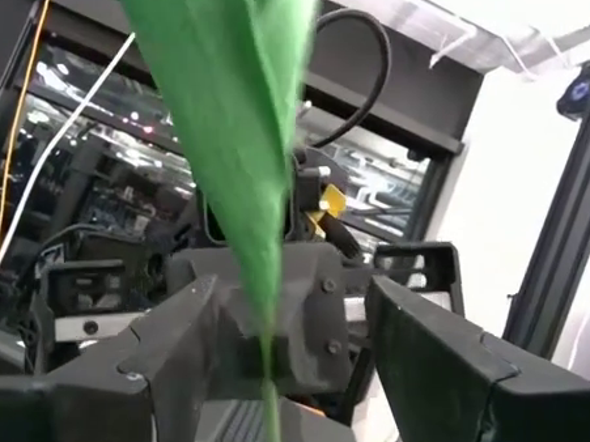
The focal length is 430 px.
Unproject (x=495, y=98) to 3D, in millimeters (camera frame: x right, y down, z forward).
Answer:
(1502, -926, 3334)

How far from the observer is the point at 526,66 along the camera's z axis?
3146 mm

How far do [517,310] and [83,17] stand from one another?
3159mm

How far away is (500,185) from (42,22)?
3287mm

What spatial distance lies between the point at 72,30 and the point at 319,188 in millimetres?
3185

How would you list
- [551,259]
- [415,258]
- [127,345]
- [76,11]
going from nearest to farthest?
[127,345]
[415,258]
[551,259]
[76,11]

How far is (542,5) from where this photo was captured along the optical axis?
2643 millimetres

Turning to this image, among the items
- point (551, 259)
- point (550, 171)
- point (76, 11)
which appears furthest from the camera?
point (550, 171)

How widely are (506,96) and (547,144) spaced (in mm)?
515

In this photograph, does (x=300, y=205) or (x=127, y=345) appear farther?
(x=300, y=205)

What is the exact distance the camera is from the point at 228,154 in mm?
78

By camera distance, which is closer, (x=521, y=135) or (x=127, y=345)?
(x=127, y=345)

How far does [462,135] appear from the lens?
11.180 ft

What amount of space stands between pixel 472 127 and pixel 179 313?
3658 mm

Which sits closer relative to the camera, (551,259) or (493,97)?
(551,259)

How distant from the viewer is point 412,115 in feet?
10.807

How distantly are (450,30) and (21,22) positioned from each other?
294.5 centimetres

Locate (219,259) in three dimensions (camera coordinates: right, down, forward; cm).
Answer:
(-3.0, 1.5, 16.6)

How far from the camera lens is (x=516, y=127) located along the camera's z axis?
3156 millimetres

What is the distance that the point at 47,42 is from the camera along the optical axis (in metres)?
2.774

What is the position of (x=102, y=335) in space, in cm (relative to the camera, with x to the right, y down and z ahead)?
(-8.0, 4.7, 16.8)

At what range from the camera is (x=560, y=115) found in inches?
115.46

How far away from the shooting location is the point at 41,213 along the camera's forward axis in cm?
292.4
